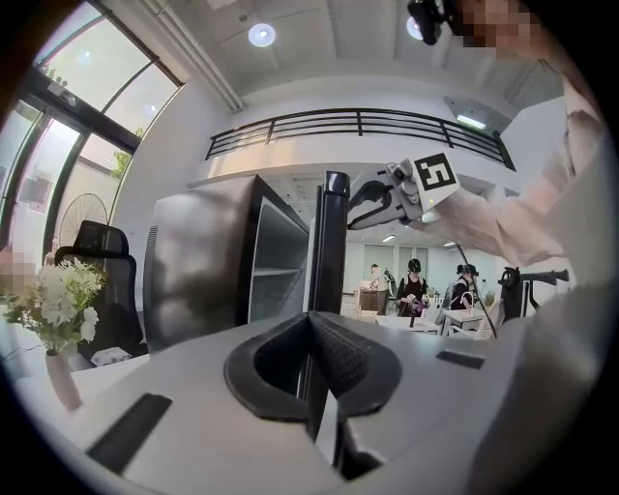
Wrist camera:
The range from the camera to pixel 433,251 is 4507 millimeters.
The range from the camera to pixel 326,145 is 1705 millimeters.
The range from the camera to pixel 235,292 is 162 millimeters.
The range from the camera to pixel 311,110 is 2038 millimeters.
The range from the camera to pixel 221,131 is 2716 millimeters.
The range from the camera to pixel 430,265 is 4475 millimeters.
